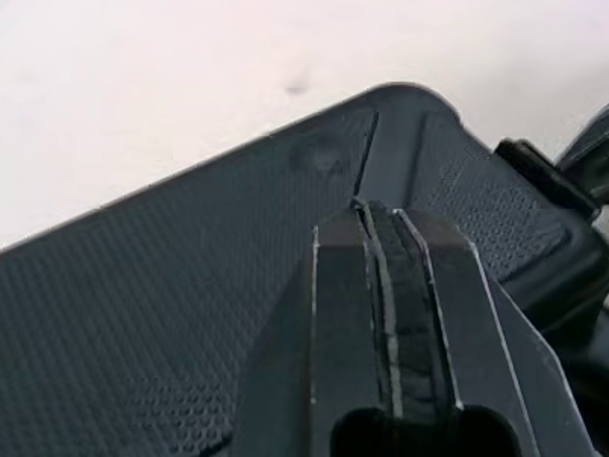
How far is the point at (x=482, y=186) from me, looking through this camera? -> about 12.1 centimeters
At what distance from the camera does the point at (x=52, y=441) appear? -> about 9.7 centimeters
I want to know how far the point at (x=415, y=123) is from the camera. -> about 13.3 centimeters
